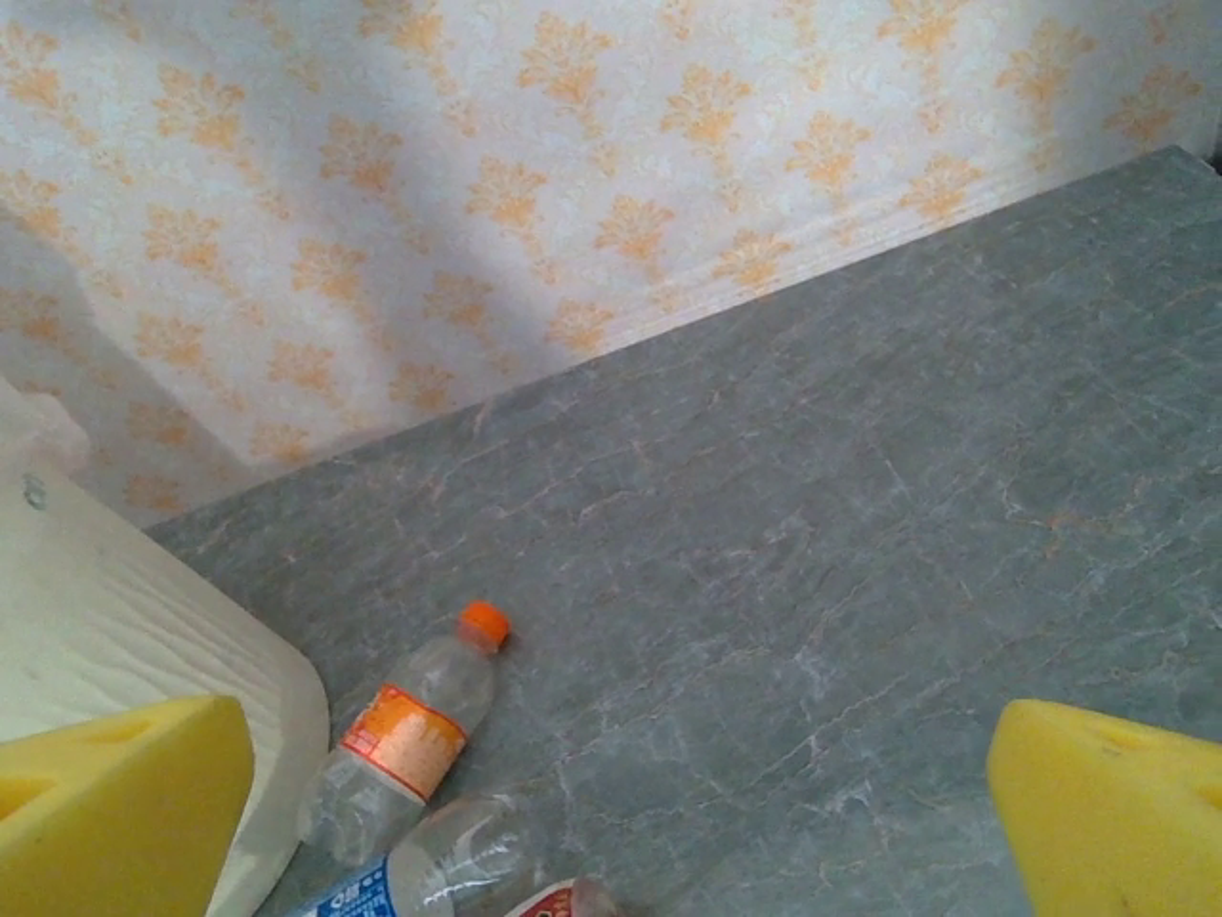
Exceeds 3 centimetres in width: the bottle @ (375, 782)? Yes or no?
yes
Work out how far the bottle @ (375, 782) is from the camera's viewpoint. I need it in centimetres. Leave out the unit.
39.2
